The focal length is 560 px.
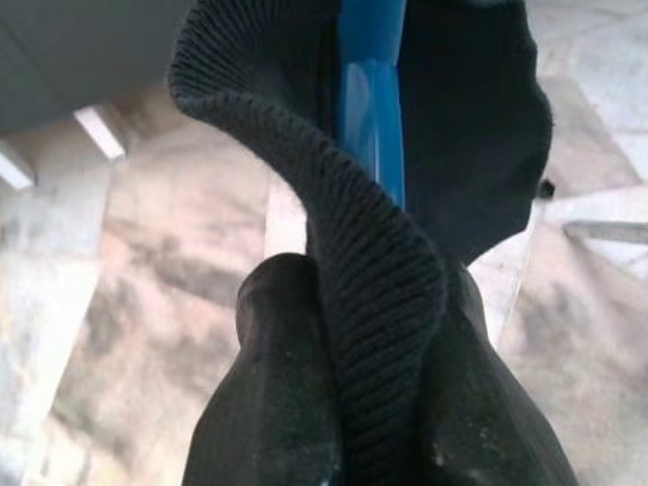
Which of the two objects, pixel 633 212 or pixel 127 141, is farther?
pixel 127 141

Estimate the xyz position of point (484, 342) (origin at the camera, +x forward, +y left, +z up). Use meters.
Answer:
(0.064, -0.018, -0.011)

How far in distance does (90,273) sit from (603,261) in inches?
27.70

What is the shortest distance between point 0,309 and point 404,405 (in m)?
0.91

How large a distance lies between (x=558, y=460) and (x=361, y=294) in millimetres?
26

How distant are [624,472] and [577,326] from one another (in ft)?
0.55

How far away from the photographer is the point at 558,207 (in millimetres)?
747

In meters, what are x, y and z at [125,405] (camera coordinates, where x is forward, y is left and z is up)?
(0.727, 0.261, -0.215)

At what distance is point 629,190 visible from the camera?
74.2 centimetres

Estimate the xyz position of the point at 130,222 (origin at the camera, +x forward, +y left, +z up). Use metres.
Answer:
(0.849, 0.294, 0.030)

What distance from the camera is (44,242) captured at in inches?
33.86

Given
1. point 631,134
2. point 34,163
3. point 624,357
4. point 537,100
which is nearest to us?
point 537,100

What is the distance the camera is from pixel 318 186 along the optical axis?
67mm

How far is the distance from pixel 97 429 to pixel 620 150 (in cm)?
79.0

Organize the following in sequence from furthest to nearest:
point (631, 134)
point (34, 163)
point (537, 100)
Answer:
point (34, 163)
point (631, 134)
point (537, 100)

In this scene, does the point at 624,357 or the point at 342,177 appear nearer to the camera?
the point at 342,177

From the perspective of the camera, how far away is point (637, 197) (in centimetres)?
73.6

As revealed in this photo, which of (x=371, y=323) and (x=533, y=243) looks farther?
(x=533, y=243)

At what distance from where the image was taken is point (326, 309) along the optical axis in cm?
6.6

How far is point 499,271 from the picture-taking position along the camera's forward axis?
721mm

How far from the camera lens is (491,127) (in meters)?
0.12

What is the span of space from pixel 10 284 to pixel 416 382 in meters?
0.92

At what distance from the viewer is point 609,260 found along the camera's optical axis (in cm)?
70.5
